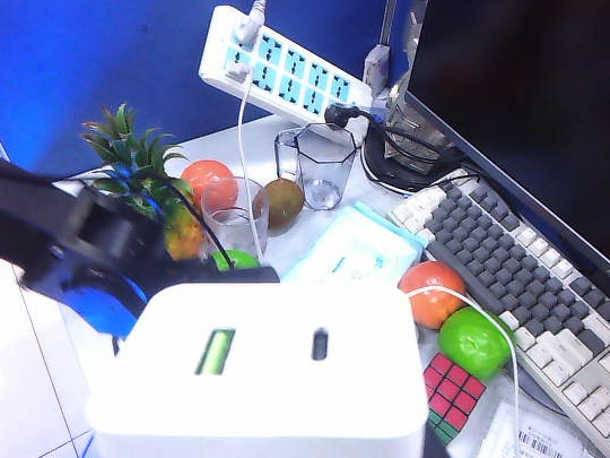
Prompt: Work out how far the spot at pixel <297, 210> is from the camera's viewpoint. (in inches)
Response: 27.2 inches

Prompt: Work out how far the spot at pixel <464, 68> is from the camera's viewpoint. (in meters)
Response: 0.511 meters

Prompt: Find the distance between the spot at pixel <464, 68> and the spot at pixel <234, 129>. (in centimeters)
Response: 42.5 centimeters

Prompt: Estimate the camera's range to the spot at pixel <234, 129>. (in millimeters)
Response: 833 millimeters

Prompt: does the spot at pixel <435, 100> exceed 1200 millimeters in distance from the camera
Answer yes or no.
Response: no

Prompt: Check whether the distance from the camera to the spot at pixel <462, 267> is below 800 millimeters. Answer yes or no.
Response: yes

